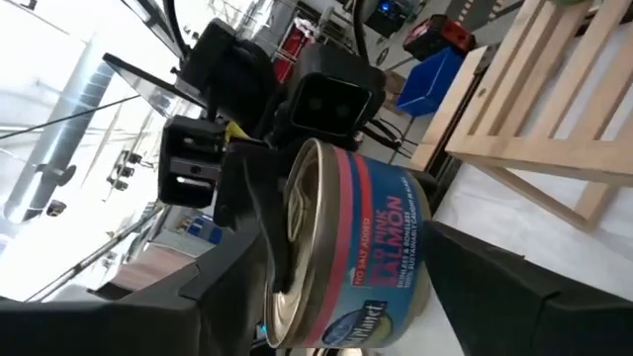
How far is the can at pixel (352, 301) from where the picture was taken, in inches? Answer in JSON. Answer: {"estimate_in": 4.6}
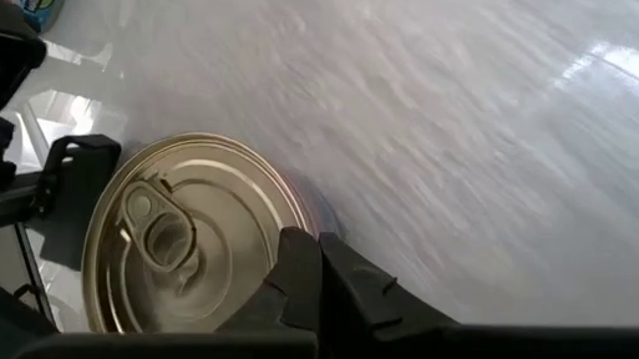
How far is the can at pixel (196, 207) from where the picture was taken, in inches? Answer in JSON. Answer: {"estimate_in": 5.2}
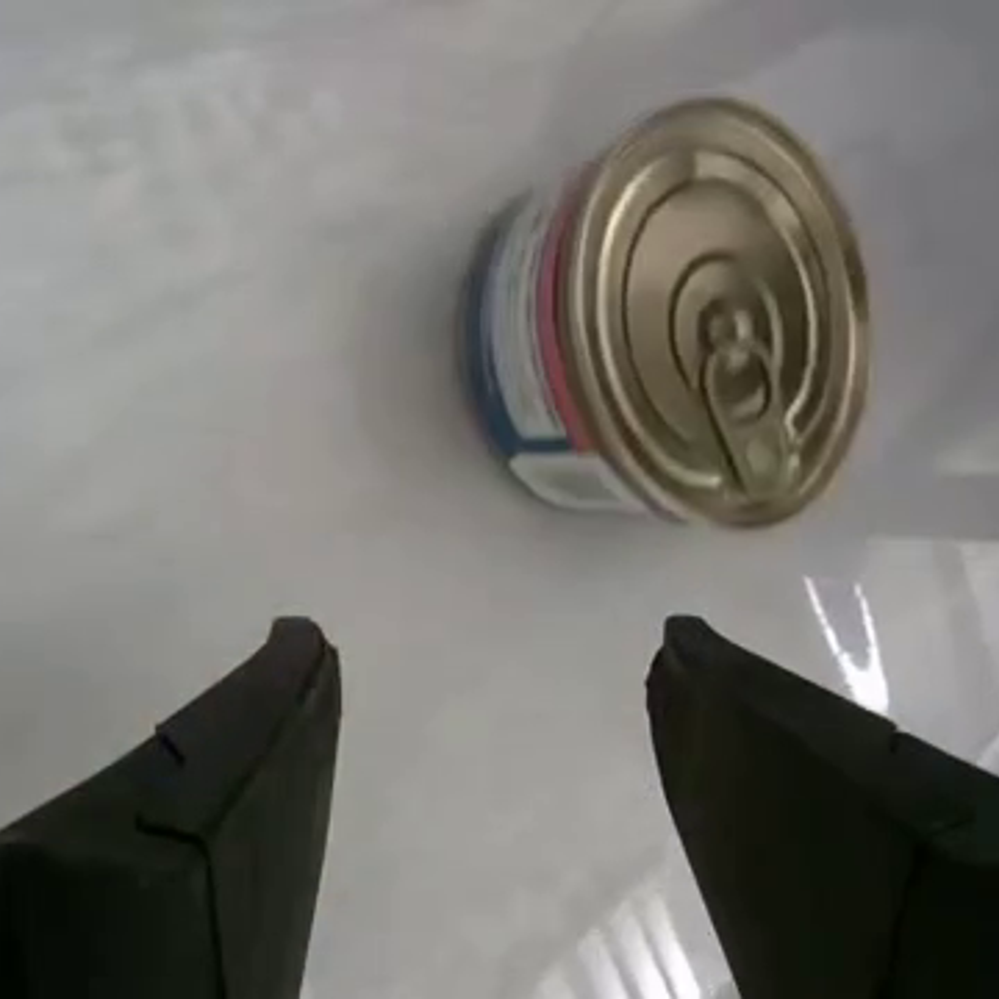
How far is the can at pixel (667, 287) from where the picture was taken, in inches? Answer in JSON. Answer: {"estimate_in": 6.5}
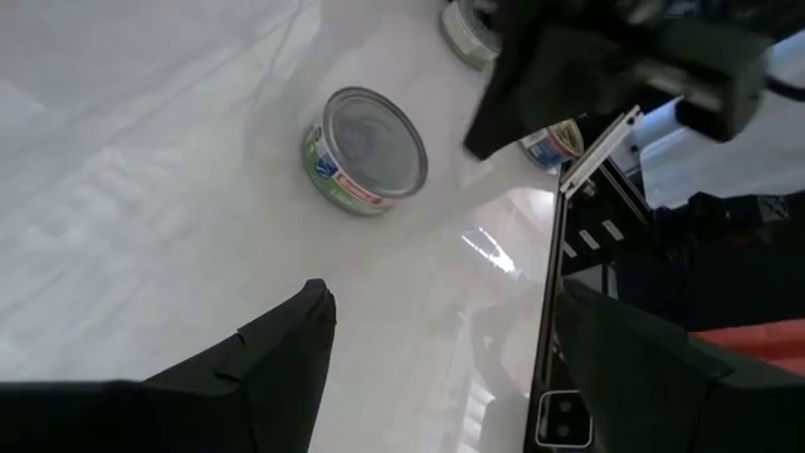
How far is the can at pixel (365, 159) from where the picture was taken, in inches? Answer in JSON. Answer: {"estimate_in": 10.4}
